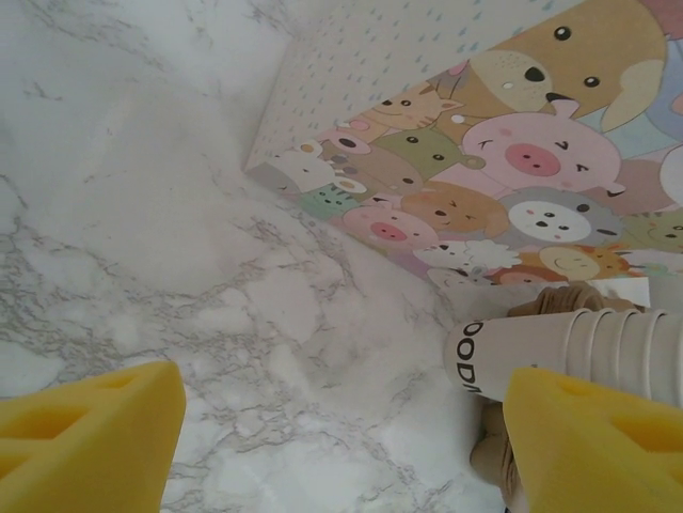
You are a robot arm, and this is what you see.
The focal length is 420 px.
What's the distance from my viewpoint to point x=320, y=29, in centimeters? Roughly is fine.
25 centimeters
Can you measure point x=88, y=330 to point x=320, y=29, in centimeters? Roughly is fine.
21 centimeters
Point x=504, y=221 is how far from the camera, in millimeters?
239 millimeters
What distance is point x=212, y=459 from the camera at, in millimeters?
236 millimeters
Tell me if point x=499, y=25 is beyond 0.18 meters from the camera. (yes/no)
No
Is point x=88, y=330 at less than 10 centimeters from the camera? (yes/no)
No
